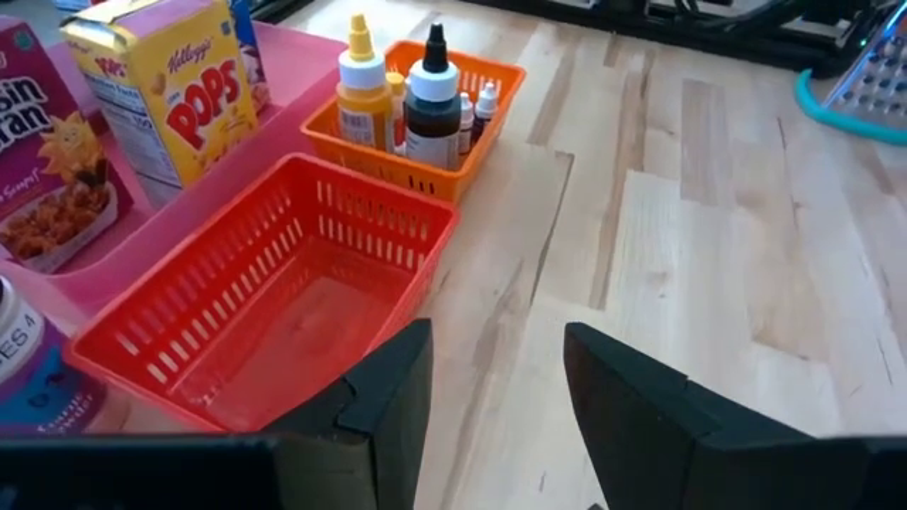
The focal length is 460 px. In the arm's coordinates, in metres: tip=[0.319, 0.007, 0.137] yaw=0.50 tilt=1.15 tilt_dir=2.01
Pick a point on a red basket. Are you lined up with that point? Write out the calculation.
Red basket: pixel (269, 319)
Where the gripper would land if lowered straight down: below the image
Gap right in the image ≈ -0.103 m
Gap up in the image ≈ 0.099 m
Image right, in the arm's axes = (cos(yaw), sin(yaw)) = (cos(0.50), sin(0.50)) = (0.878, 0.479)
Image up, in the arm's axes = (-sin(yaw), cos(yaw)) = (-0.479, 0.878)
Move = gap right × image right + gap up × image up = -0.103 × (0.878, 0.479) + 0.099 × (-0.479, 0.878) = (-0.138, 0.038) m
Target = tip + move = (0.319, 0.007) + (-0.138, 0.038) = (0.181, 0.045) m
Distance to move = √((-0.138)² + 0.038²) = 0.143 m
Lined up (within 0.02 m)? 0.143 ≥ 0.02, so no
